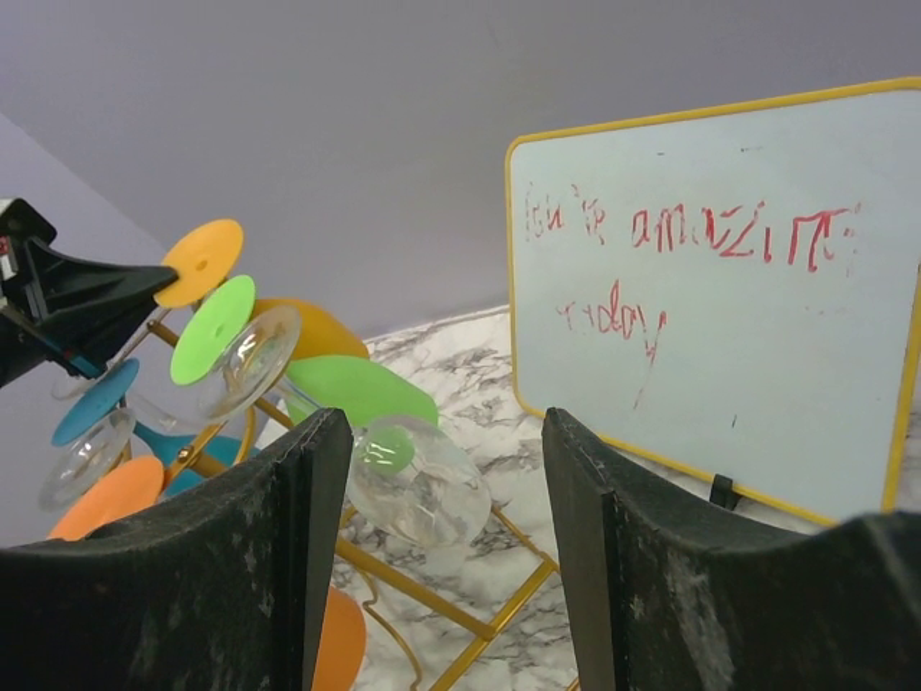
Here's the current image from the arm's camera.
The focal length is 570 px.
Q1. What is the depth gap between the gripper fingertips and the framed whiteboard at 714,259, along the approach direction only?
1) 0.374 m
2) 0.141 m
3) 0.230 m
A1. 3

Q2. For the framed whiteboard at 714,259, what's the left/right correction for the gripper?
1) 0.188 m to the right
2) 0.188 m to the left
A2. 1

